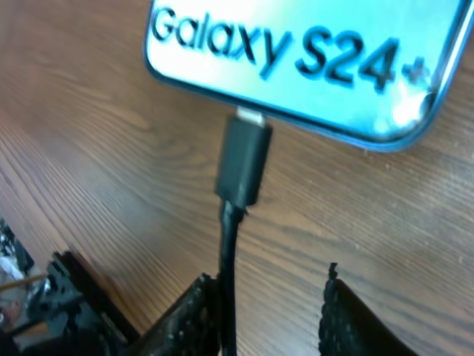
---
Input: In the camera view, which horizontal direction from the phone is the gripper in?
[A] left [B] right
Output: A
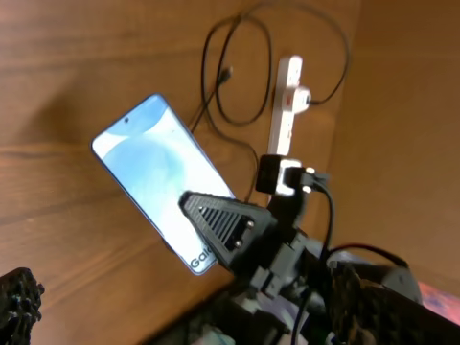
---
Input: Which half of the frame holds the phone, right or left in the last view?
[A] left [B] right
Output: A
